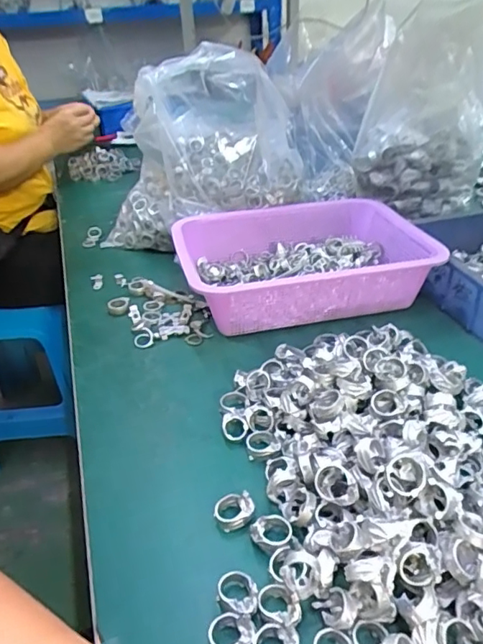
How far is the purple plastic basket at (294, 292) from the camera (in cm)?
65.1
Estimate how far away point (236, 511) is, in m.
0.37
